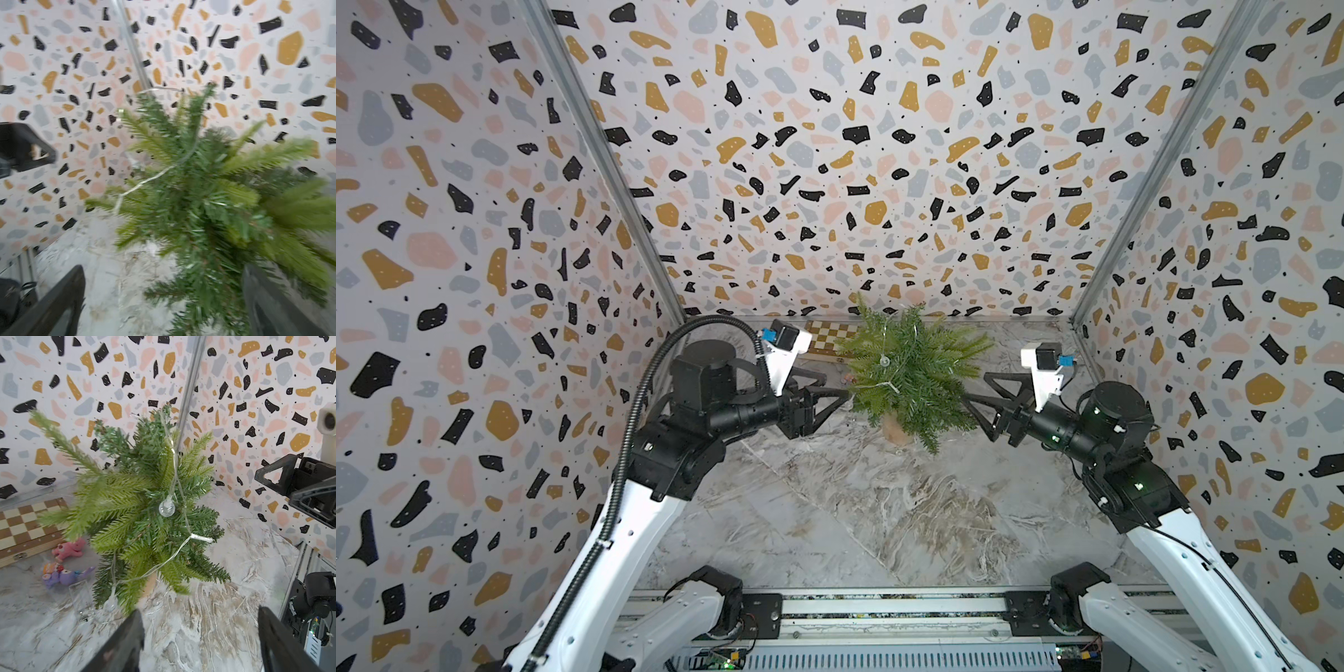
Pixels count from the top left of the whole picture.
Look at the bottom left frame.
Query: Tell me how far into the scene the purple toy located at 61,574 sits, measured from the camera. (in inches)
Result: 17.1 in.
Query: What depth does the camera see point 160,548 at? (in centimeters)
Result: It's roughly 22.7 cm from the lens.
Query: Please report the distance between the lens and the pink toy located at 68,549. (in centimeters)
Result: The camera is 48.3 cm from the pink toy located at 68,549.
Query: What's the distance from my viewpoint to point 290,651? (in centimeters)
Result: Around 5.5 cm.
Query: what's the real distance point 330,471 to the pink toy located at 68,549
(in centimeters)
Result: Roughly 53.3 cm.
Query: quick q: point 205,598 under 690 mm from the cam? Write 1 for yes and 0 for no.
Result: 1
